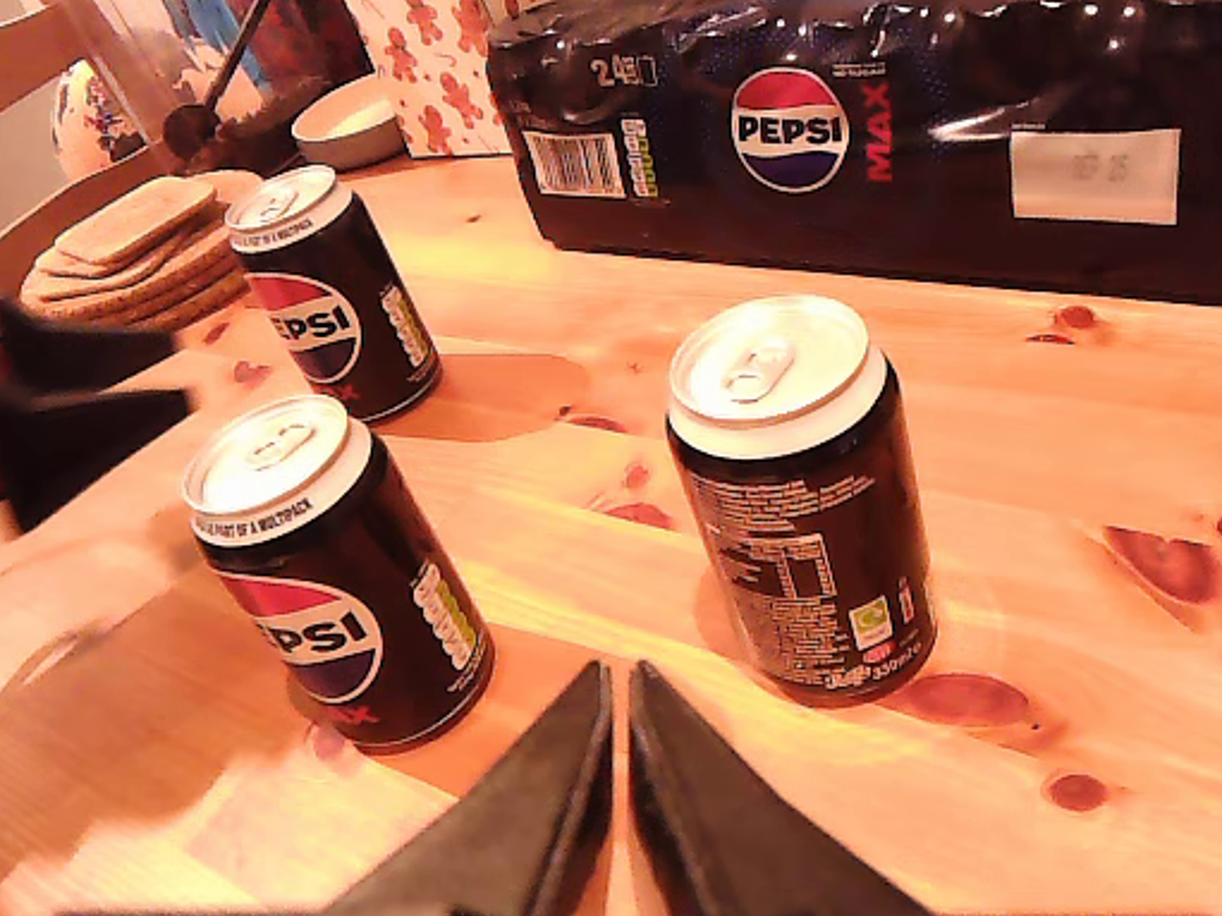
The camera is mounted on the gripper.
The bottom can at (312,532) from the bowl at (350,127), distance?
=> 24.0in
how long the bottom can at (312,532) is?
=> 4.8in
How wide is the bottom can at (312,532) from the gripper's point of view?
=> 2.4in
